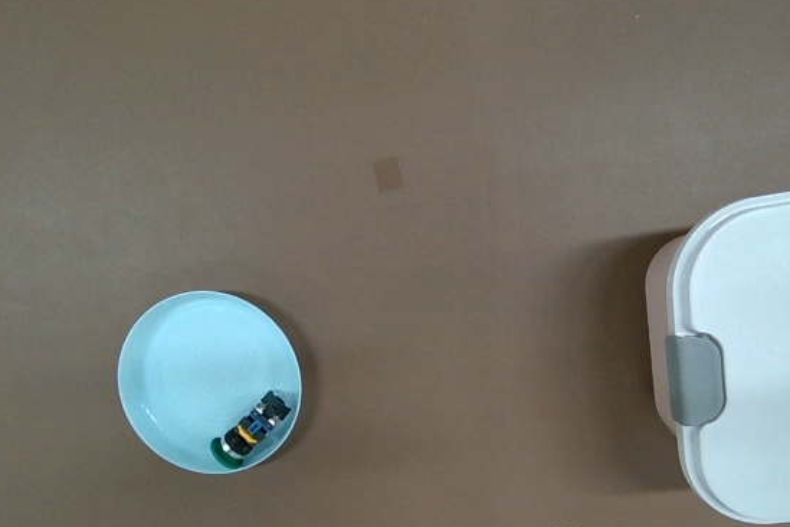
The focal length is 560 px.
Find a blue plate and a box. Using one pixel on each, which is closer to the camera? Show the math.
Blue plate: at (192, 375), depth ≈ 56.4 cm
Box: at (780, 310), depth ≈ 37.7 cm
Compare the depths: 37.7 < 56.4
Closer: box
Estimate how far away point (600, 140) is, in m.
0.52
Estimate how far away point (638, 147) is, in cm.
51.4
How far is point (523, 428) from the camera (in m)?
0.56
